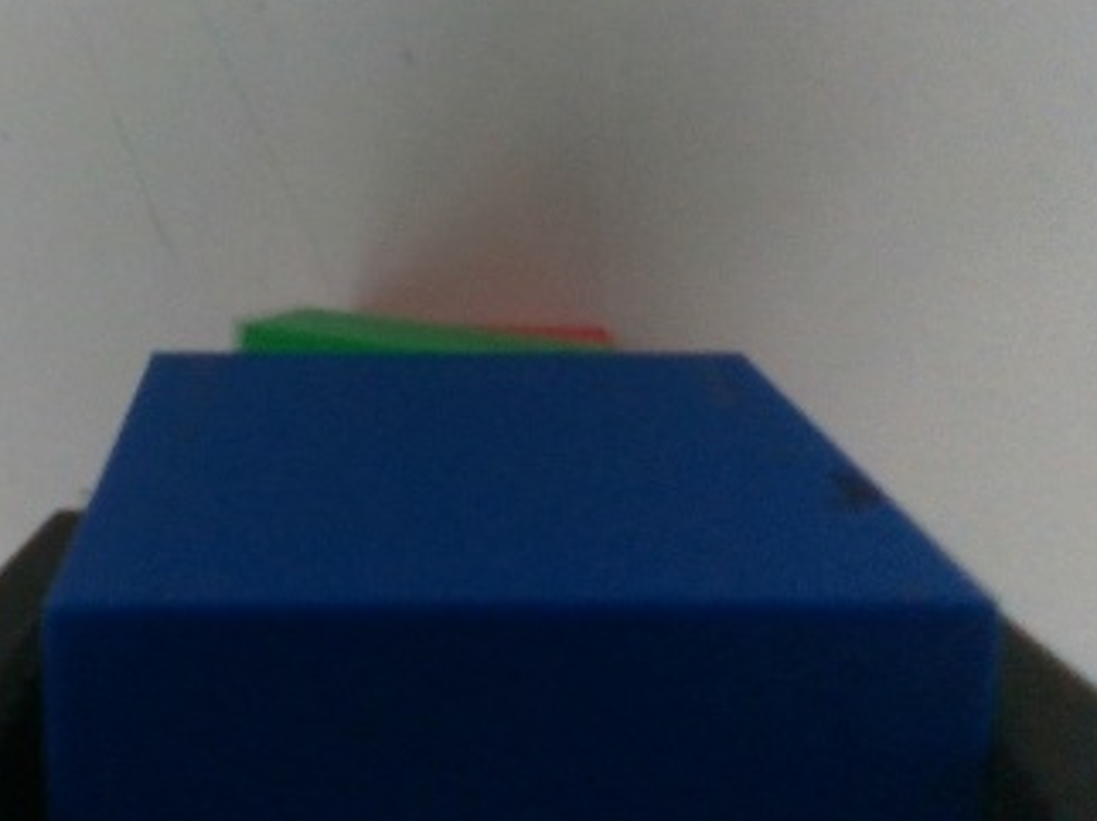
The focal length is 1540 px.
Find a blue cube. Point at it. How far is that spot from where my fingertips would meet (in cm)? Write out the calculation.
Where the fingertips would meet: at (464, 645), depth ~ 11.9 cm
Blue cube: at (488, 601), depth ~ 10.2 cm
Forward = object depth - fingertip depth = 10.2 - 11.9 = -1.7 cm
Right of the fingertips ~ 0.1 cm
Down from the fingertips ~ -0.7 cm
Straight-line distance = sqrt(forward**2 + right**2 + down**2) = sqrt((-1.7)**2 + 0.1**2 + (-0.7)**2) = 1.8 cm
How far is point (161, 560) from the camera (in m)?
0.108
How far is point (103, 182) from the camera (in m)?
0.293
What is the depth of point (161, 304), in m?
0.292
